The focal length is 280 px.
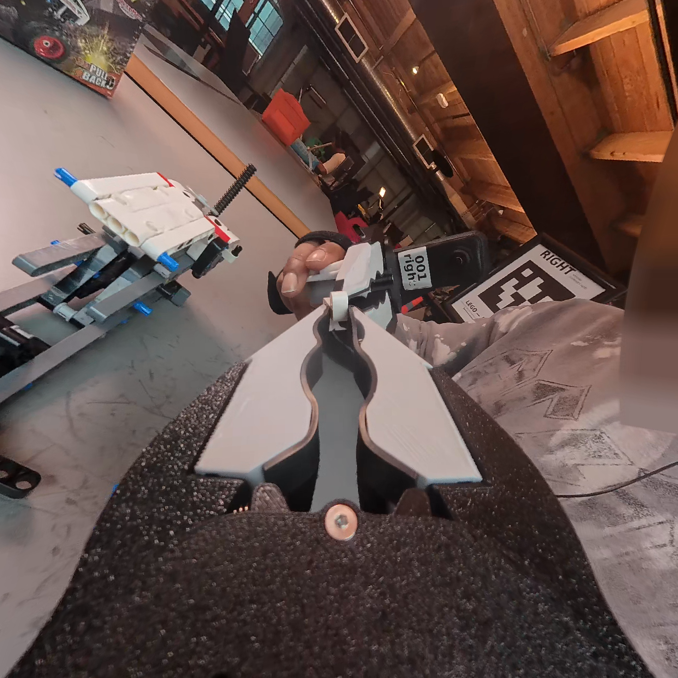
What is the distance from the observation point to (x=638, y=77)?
8.776ft

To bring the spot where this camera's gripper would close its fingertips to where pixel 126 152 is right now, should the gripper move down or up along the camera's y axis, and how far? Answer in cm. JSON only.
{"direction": "up", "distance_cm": 20.0}

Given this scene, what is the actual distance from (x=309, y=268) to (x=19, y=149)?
24.0 centimetres

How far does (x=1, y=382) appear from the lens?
11.6 cm

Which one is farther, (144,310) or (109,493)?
(144,310)

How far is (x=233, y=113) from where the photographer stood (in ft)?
3.05

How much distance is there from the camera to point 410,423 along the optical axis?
7.5 centimetres

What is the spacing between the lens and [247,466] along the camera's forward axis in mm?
65

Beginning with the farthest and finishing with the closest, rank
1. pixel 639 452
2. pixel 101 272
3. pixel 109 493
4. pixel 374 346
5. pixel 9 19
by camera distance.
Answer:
pixel 9 19 → pixel 639 452 → pixel 101 272 → pixel 109 493 → pixel 374 346

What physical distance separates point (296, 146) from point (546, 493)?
3.32 m

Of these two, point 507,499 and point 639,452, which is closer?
point 507,499

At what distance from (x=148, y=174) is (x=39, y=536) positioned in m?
0.17

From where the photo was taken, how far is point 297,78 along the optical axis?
186.64 inches

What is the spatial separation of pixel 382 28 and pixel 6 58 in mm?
6575

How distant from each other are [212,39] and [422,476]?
4.85 m

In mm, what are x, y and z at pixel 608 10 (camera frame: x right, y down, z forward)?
(2330, -2839, 2455)

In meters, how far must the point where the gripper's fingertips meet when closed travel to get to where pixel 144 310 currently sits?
0.11

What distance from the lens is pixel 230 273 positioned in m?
0.33

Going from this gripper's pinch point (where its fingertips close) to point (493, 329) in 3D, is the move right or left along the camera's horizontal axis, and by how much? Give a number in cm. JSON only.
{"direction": "right", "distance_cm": 21.8}

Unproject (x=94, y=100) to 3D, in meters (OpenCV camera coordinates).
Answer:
(-0.300, -0.292, 0.348)

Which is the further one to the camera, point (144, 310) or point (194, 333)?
point (194, 333)

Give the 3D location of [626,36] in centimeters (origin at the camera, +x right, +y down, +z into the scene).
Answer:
(256.1, -269.3, 253.6)

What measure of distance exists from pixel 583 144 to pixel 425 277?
4.81 meters

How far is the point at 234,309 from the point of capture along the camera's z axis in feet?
0.95

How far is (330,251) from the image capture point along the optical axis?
19.8cm

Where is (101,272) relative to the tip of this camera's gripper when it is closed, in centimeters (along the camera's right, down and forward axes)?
(-13.3, -2.3, 0.7)

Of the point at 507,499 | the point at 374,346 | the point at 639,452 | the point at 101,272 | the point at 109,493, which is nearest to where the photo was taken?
the point at 507,499
